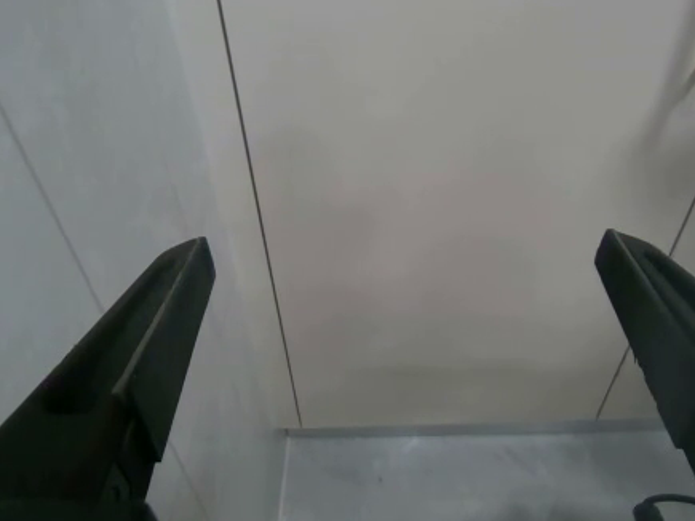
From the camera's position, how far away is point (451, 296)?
523 mm

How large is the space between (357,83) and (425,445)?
1.894 feet

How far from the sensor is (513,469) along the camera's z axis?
73.7 cm

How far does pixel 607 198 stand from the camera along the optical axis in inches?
17.77

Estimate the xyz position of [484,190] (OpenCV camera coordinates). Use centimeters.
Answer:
(11.8, -6.0, 44.4)

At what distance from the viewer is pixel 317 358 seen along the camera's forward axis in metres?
0.58

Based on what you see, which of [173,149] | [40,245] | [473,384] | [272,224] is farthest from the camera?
[473,384]

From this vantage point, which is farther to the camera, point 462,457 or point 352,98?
point 462,457

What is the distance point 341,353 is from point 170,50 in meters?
0.35

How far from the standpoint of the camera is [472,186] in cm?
44.0

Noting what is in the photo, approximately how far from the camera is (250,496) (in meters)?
0.55

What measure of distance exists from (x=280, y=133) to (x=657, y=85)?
288 mm

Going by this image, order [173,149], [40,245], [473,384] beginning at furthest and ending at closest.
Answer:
[473,384] > [173,149] > [40,245]

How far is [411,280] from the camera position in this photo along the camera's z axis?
19.96 inches

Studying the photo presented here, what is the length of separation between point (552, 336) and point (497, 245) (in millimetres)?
157

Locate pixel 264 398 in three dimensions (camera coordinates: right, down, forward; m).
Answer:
(-0.098, 0.163, 0.613)

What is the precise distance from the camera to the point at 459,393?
2.068ft

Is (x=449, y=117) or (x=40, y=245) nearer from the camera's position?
(x=40, y=245)

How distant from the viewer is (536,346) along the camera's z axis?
0.58 meters

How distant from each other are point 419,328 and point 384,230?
0.450ft

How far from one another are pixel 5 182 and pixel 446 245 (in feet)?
1.20

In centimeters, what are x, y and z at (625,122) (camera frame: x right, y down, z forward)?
(22.1, -11.0, 40.4)

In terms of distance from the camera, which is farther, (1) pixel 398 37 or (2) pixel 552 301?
(2) pixel 552 301
